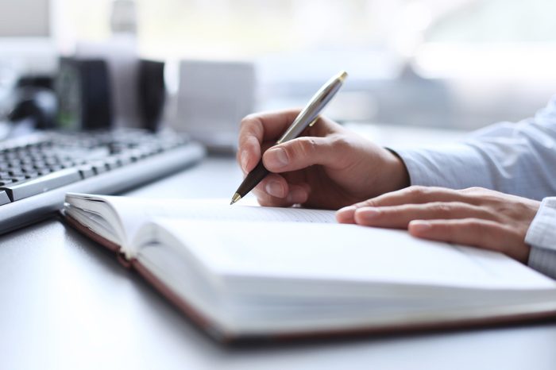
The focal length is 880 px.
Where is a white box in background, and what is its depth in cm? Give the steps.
Pixel: (214, 101)
Opposite edges: (202, 143), (224, 61)
Size in the image = √((224 − 202)² + (143 − 61)²) = 85 px
Real size ≈ 10.0 cm
Depth = focal length × real size ÷ size in the image = 880 × 10.0 ÷ 85 = 103.5 cm
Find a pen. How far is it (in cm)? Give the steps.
Pixel: (295, 131)
Opposite edges: (231, 204), (344, 71)
Size in the image = √((344 − 231)² + (204 − 71)²) = 175 px
Real size ≈ 14.4 cm
Depth = focal length × real size ÷ size in the image = 880 × 14.4 ÷ 175 = 72.4 cm
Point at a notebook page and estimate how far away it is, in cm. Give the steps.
Pixel: (199, 211)
Opposite edges: (73, 202), (333, 216)
Size in the image = √((333 − 73)² + (216 − 202)²) = 260 px
Real size ≈ 17.8 cm
Depth = focal length × real size ÷ size in the image = 880 × 17.8 ÷ 260 = 60.2 cm
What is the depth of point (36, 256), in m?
0.596
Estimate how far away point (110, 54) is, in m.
1.070
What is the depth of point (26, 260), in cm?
59.0
